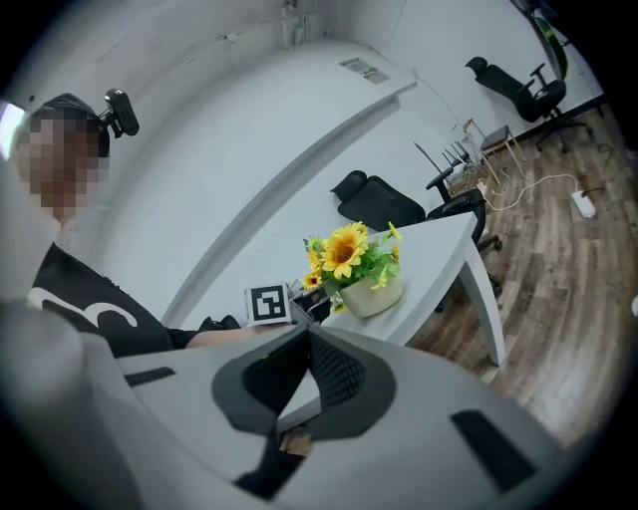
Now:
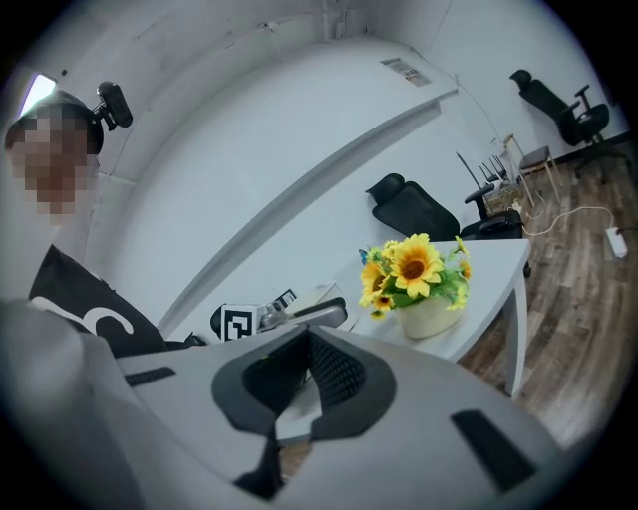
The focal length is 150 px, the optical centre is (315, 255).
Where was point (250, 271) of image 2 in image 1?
[229, 280]
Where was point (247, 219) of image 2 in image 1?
[219, 230]
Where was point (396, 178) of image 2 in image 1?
[358, 175]
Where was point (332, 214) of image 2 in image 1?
[301, 216]
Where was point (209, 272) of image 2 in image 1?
[189, 286]
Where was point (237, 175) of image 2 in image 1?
[206, 188]
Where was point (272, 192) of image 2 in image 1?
[241, 201]
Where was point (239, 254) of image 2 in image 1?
[216, 265]
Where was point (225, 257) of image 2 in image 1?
[203, 269]
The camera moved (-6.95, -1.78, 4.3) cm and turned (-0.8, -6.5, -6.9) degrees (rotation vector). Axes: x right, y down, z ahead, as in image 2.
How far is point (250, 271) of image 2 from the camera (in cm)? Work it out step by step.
Match in image 1: (229, 280)
Lens distortion: too large to triangulate
Depth: about 117.0 cm
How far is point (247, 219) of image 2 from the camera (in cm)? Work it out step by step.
Match in image 1: (219, 230)
Lens distortion: too large to triangulate
Depth: about 101.0 cm
